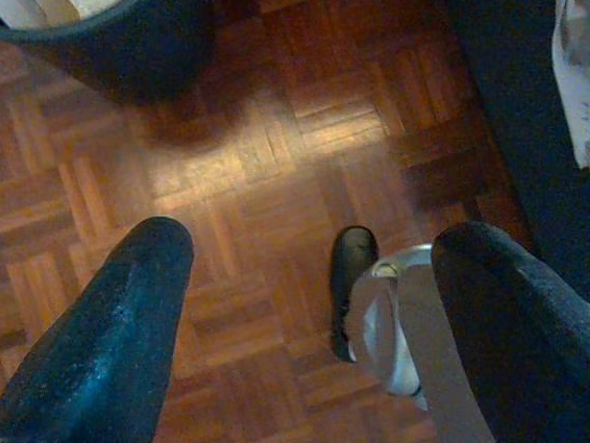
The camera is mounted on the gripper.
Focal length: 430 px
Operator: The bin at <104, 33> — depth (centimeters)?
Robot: Around 36.4 centimeters.
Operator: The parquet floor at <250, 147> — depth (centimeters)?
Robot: Around 63.2 centimeters.
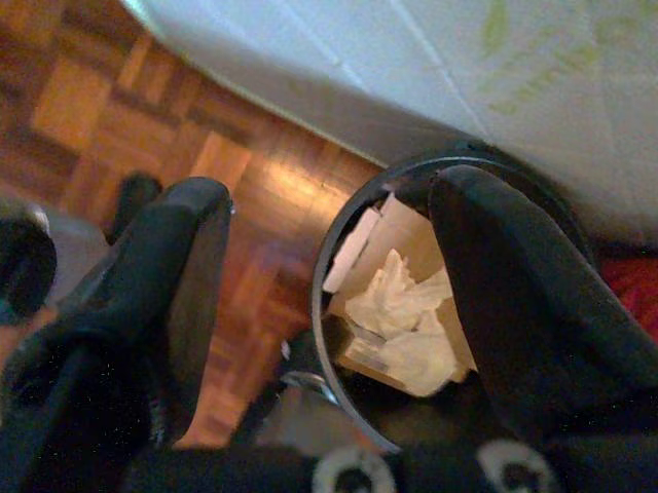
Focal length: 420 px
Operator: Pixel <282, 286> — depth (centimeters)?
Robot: Around 68.2 centimeters.
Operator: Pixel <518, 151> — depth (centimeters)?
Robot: Around 34.0 centimeters.
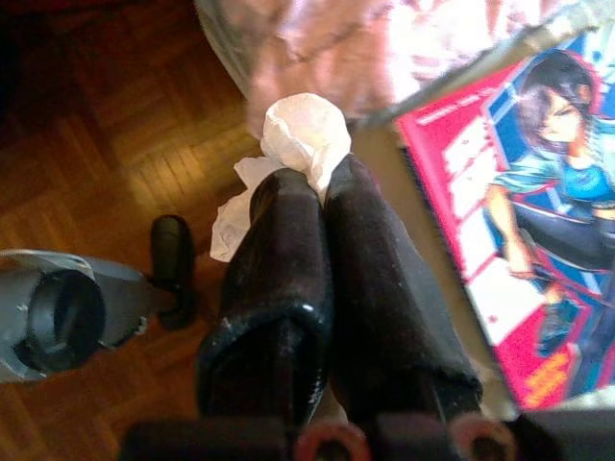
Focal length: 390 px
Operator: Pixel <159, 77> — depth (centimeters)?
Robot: Around 65.5 centimeters.
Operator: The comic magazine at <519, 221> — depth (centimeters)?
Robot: Around 23.5 centimeters.
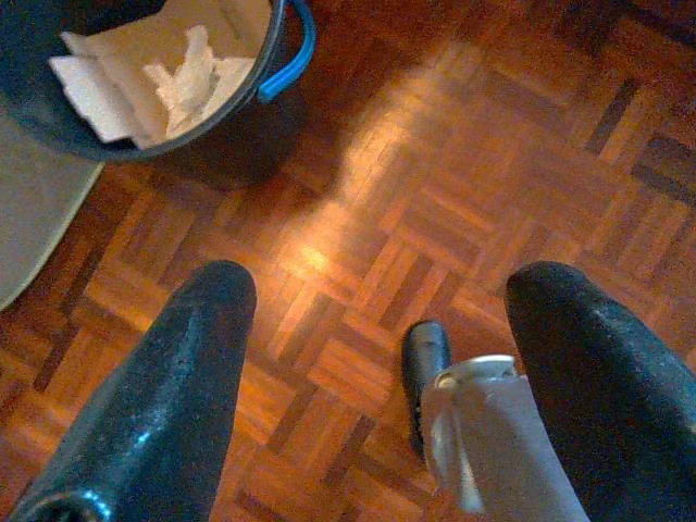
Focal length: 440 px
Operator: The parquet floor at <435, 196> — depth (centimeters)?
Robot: Around 64.4 centimeters.
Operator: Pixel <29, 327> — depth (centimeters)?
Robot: Around 70.4 centimeters.
